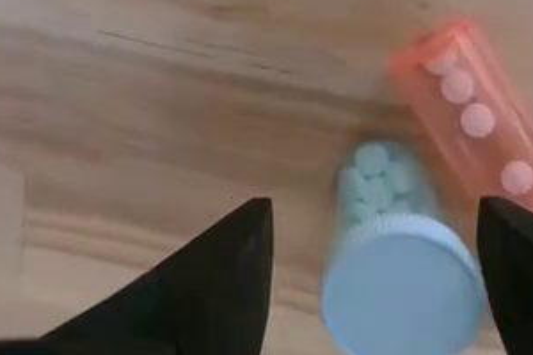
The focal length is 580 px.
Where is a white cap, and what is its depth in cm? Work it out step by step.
Location: (402, 288)
Edge pixels: (322, 292), (482, 292)
Size in the image = 482 − 322 = 160 px
Physical size ≈ 2.8 cm
Depth = focal length × physical size ÷ size in the image = 580 × 2.8 ÷ 160 = 10.2 cm
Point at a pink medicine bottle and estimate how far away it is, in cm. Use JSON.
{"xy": [453, 86], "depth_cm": 14.6}
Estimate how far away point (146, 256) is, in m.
0.162
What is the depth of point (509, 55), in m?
0.144
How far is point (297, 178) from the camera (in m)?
0.154
